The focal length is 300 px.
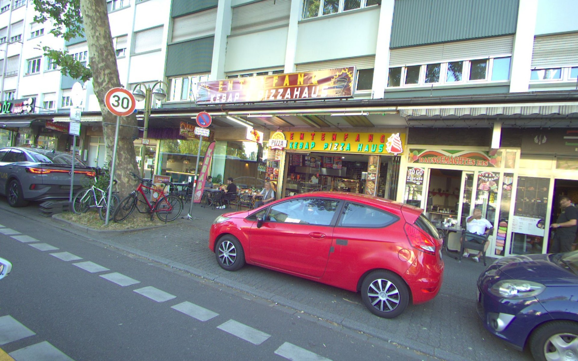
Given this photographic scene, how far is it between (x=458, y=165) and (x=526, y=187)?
1897mm

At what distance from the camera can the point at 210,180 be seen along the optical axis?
40.8ft

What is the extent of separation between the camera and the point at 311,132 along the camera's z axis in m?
10.7

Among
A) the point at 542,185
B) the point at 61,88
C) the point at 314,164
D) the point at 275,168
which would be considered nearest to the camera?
the point at 542,185

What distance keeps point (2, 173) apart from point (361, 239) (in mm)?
9975

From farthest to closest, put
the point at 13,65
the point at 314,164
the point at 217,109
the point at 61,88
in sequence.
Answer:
1. the point at 13,65
2. the point at 61,88
3. the point at 314,164
4. the point at 217,109

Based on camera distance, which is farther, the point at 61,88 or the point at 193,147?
the point at 61,88

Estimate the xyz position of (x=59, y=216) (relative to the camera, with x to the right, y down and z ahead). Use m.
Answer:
(-5.51, 0.65, 7.09)

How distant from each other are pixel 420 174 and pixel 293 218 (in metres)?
5.81

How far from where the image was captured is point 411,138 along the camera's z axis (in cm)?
902

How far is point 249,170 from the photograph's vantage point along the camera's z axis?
582 inches

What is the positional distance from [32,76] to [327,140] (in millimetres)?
25461

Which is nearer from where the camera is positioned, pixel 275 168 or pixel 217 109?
pixel 217 109

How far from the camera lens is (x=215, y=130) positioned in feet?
43.0

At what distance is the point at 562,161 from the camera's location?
7.85 metres

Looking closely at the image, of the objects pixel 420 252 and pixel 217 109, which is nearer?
pixel 420 252

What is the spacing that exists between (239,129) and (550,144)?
10.1m

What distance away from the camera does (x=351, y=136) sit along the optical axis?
9.96 metres

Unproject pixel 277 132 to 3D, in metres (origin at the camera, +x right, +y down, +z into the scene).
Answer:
(-0.49, -2.08, 11.37)

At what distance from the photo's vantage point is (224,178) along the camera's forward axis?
13346 millimetres

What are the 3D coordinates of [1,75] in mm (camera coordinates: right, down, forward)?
(-24978, -9422, 25738)

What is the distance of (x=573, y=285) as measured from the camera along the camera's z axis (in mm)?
2815

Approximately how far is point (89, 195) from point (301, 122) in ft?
21.6
